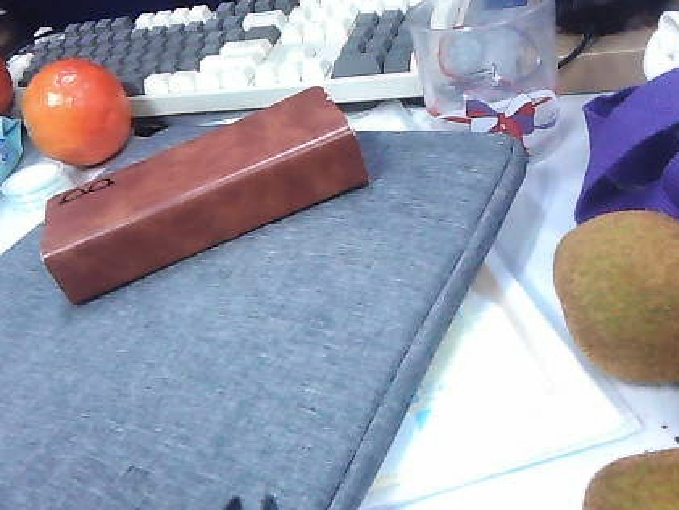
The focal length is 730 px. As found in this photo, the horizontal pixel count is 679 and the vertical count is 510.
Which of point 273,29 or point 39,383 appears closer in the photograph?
point 39,383

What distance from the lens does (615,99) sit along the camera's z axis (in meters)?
0.401

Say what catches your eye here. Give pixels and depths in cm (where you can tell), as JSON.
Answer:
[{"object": "clear plastic cup", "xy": [491, 49]}, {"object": "flat grey fabric laptop sleeve", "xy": [118, 405], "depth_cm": 29.1}]

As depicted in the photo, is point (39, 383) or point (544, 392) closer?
point (544, 392)

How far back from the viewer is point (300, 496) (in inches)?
9.51

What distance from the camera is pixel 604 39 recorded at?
47.0cm

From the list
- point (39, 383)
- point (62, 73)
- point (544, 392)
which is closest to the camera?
point (544, 392)

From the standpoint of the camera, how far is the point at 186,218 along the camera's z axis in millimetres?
349

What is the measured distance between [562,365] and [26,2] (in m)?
0.688

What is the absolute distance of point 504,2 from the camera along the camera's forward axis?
16.93 inches

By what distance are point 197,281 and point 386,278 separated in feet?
0.301

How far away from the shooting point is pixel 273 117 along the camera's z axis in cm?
38.8

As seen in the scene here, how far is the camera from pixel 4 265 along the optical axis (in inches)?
16.20

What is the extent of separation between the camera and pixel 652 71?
0.360 m

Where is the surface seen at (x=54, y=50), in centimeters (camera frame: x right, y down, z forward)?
(-26.5, -18.9, 66.9)

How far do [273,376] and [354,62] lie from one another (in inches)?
11.71

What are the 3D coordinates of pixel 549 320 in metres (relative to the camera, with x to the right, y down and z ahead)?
(0.089, 0.028, 0.318)

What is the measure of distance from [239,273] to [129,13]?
50.7 cm
